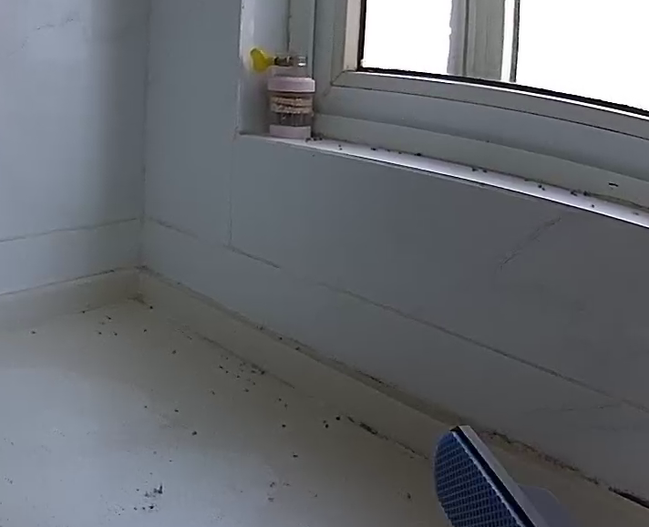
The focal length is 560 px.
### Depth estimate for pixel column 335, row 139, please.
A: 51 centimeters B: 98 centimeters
A: 51 centimeters

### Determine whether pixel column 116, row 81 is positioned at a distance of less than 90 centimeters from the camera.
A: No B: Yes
B: Yes

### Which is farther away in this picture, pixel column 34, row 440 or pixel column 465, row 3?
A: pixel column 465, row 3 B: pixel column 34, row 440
A: pixel column 465, row 3

